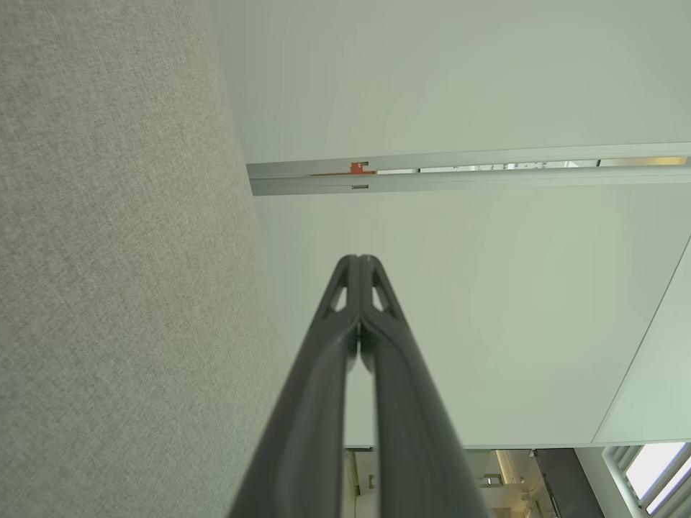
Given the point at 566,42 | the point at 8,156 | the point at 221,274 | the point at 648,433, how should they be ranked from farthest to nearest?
the point at 648,433 > the point at 566,42 > the point at 221,274 > the point at 8,156

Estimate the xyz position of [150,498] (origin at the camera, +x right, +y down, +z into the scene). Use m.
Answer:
(-0.122, 0.151, 0.221)

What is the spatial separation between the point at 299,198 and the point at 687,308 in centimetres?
97.6

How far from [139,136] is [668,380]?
1337 millimetres

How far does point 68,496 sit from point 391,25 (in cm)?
68.3

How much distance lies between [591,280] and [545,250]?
14.8cm

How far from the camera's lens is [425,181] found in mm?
708

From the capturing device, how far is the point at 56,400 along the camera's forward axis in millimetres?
159

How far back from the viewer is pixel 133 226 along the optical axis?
8.24 inches

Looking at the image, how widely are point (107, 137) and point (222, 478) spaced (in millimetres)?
293

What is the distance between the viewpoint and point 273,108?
0.660m

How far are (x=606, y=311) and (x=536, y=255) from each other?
257 millimetres

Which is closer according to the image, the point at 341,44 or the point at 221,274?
the point at 221,274

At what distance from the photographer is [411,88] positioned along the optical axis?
61.9 cm

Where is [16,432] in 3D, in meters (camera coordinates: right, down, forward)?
(-0.136, 0.072, 0.141)

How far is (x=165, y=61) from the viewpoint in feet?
0.806

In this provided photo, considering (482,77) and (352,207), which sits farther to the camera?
(352,207)

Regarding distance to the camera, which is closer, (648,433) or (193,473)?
(193,473)

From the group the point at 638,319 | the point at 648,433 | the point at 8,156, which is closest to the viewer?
the point at 8,156

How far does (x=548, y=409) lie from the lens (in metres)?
1.033

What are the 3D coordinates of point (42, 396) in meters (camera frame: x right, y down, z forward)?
(-0.134, 0.061, 0.153)

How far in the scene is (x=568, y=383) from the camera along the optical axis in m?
0.974

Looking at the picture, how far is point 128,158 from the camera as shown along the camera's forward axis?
0.205 m
